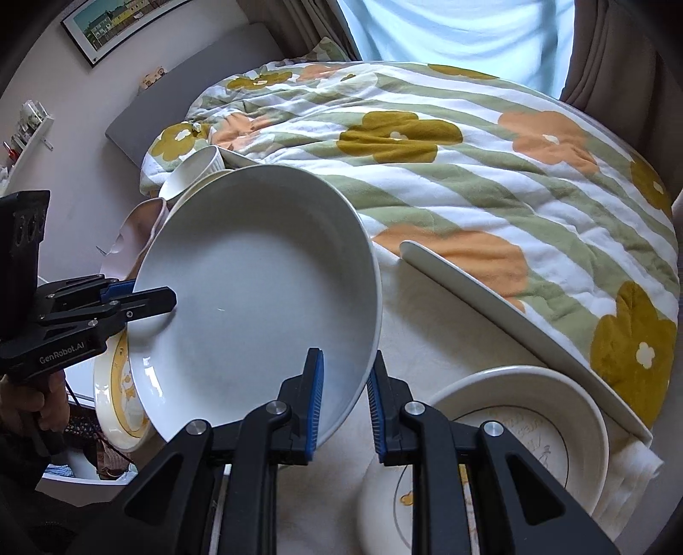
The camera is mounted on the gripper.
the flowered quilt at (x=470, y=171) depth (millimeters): 429
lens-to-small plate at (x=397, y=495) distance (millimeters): 131
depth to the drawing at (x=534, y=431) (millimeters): 121
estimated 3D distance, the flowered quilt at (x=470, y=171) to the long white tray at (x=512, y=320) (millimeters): 406
